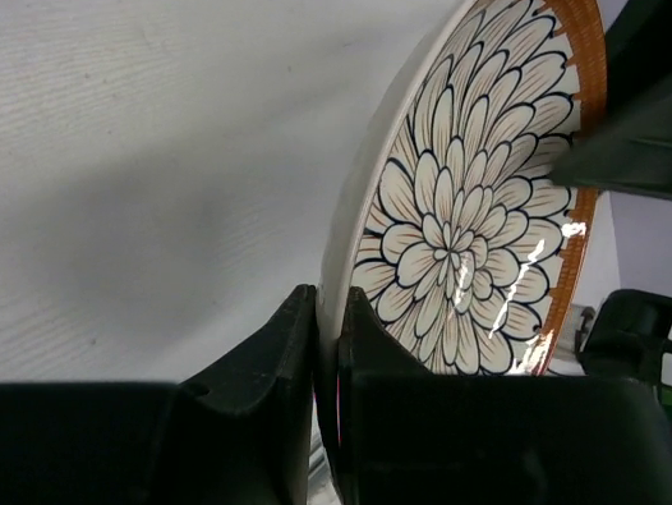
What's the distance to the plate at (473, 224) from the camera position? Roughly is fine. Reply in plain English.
The distance between the lens and the plate at (473, 224) is 8 inches.
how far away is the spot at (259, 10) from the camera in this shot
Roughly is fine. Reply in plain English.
The picture puts the spot at (259, 10) at a depth of 13 inches.
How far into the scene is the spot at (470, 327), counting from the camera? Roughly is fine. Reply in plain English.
The distance from the camera to the spot at (470, 327) is 9 inches.
